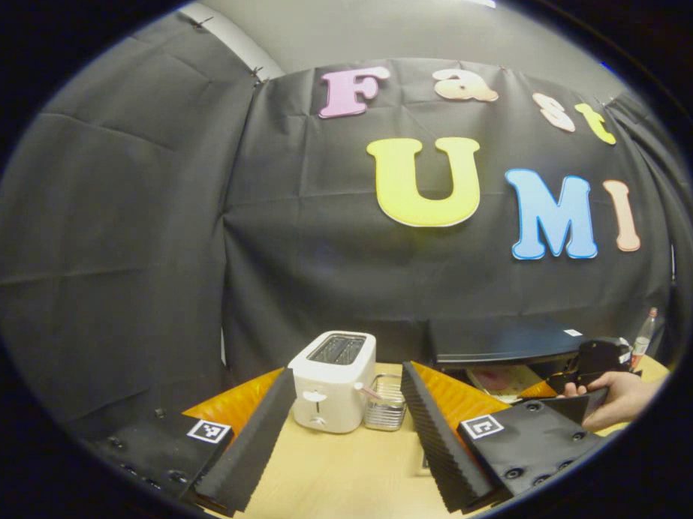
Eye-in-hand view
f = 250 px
farther item, the toaster at (x=332, y=392) vs the spot at pixel (x=510, y=222) ... spot at pixel (x=510, y=222)
viewer distance to the spot at pixel (x=316, y=102) (inches) ... 32.4
nearer item, the spot at pixel (x=326, y=83) vs the spot at pixel (x=456, y=148) ... spot at pixel (x=456, y=148)
the spot at pixel (x=501, y=214) distance from viewpoint (inches) ... 23.0
camera range to the spot at pixel (x=206, y=127) (inches) ... 25.6
depth reading for the spot at pixel (x=542, y=307) (inches) ... 21.4
